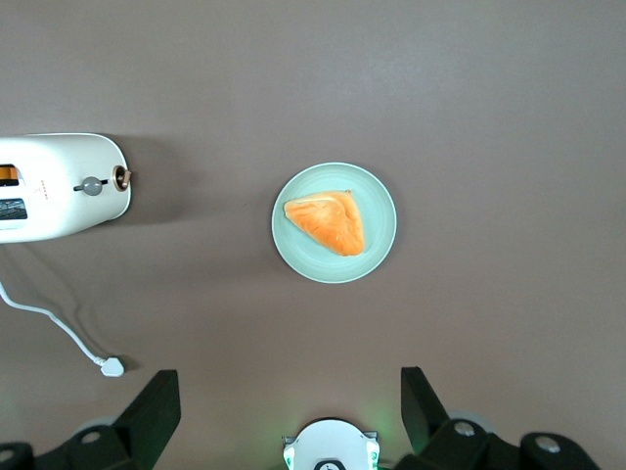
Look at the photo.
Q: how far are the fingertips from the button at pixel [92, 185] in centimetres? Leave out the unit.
43.7
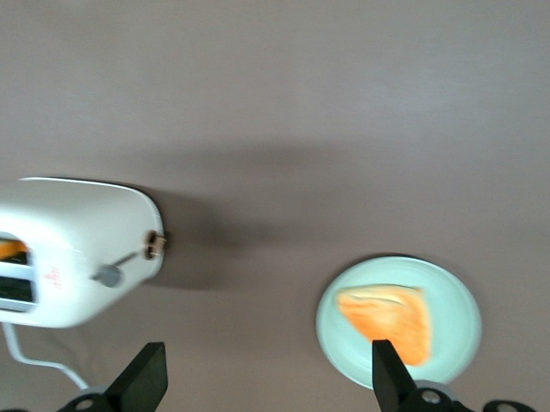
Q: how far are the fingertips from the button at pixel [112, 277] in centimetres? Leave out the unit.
26.4
